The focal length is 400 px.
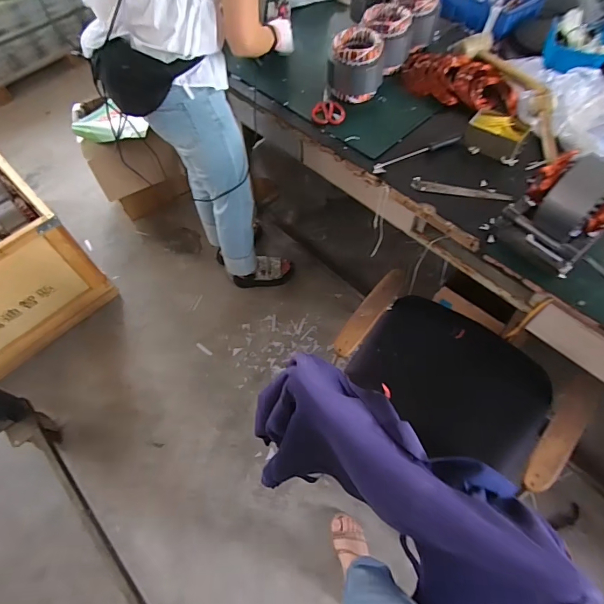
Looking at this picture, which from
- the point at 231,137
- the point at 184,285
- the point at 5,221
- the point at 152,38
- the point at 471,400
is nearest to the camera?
the point at 152,38

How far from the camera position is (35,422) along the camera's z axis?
1311mm

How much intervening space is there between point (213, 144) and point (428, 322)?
34.36 inches

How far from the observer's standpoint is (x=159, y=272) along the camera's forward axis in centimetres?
183.3

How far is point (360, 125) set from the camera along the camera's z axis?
1132mm

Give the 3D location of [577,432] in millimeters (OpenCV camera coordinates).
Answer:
(597, 283, 867)

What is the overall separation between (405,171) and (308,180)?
92.8cm

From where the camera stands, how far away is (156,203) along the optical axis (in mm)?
1887

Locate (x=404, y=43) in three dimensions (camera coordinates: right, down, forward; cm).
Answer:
(30.7, -77.2, 119.6)

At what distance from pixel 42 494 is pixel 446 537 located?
1495 millimetres

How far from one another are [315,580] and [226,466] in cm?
45.7

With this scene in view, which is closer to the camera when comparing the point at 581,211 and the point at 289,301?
the point at 581,211

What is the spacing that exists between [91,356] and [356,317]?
4.180 ft

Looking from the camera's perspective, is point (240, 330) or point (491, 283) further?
point (240, 330)

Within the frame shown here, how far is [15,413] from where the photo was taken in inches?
51.66

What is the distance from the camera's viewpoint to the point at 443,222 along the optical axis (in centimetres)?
94.2

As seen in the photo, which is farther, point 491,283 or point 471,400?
point 471,400

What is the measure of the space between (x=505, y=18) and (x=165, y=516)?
199.8 centimetres

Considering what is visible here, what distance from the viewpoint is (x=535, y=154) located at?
104.9cm

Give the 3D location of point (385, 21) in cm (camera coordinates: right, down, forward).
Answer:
(23.2, -78.2, 111.3)

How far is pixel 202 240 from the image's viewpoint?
1.968 meters

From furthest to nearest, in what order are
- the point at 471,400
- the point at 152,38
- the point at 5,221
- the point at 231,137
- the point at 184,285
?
the point at 184,285 > the point at 5,221 > the point at 471,400 > the point at 231,137 > the point at 152,38

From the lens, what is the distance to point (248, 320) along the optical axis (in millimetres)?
1716
